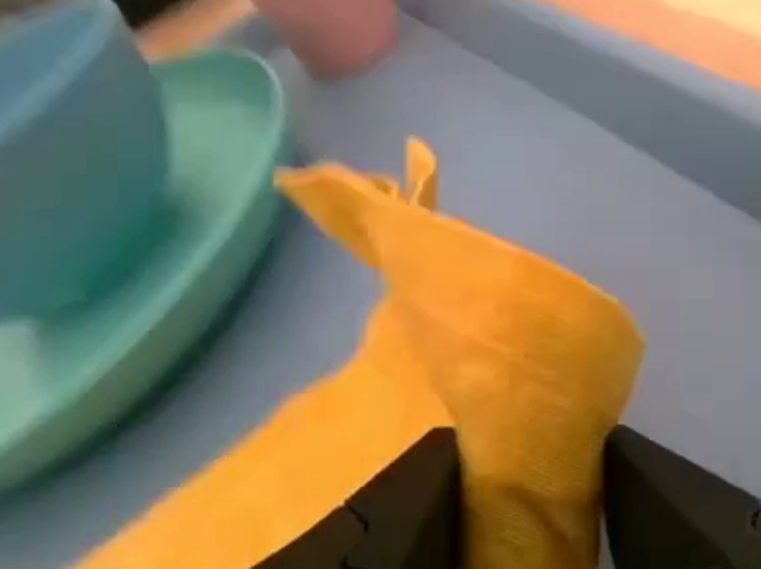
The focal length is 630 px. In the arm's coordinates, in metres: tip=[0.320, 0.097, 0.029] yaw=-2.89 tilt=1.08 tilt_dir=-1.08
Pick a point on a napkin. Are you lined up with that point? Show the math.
Napkin: at (509, 358)
Spot straight below the gripper: (525, 448)
Offset right in the image ≈ 0.005 m (measured parallel to the ground, though from here the point appears left of the landing spot)
Offset up in the image ≈ 0.003 m
Image right, in the arm's axes = (cos(yaw), sin(yaw)) = (cos(-2.89), sin(-2.89)) = (-0.969, -0.249)
Image up, in the arm's axes = (-sin(yaw), cos(yaw)) = (0.249, -0.969)
Move = offset right × image right + offset up × image up = 0.005 × (-0.969, -0.249) + 0.003 × (0.249, -0.969) = (-0.004, -0.004) m
Goal = tip + move = (0.320, 0.097) + (-0.004, -0.004) = (0.316, 0.093) m
Length of the move = √((-0.004)² + (-0.004)²) = 0.006 m
Lined up (within 0.02 m)? 0.006 < 0.02, so yes
